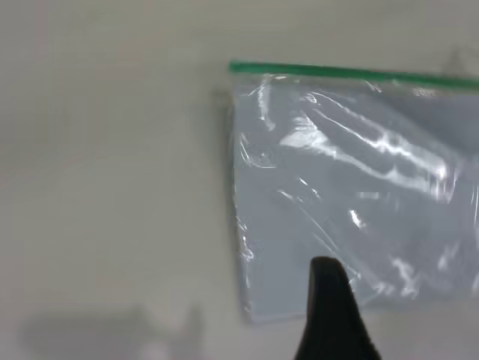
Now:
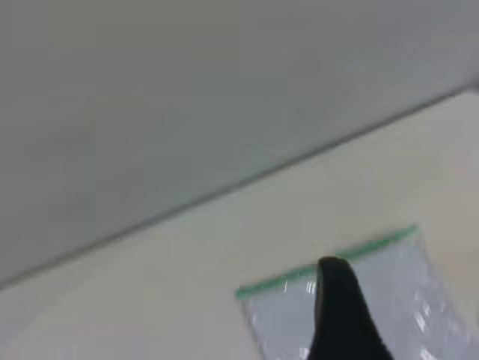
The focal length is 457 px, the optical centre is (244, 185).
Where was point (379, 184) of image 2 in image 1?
out of view
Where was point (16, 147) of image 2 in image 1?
out of view
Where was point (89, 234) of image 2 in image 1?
out of view
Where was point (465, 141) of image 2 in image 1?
out of view
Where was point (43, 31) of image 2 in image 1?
out of view
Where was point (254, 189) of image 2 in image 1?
out of view
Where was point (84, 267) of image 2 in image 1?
out of view
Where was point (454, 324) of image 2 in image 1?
out of view
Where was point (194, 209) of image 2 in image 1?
out of view
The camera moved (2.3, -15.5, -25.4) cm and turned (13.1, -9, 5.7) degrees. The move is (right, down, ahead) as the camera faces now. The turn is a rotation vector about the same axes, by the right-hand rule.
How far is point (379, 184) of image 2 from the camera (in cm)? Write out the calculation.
In image 1: out of view, so can't triangulate
Depth ≈ 61.2 cm
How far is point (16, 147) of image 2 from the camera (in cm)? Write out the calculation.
In image 1: out of view, so can't triangulate
Depth ≈ 44.6 cm
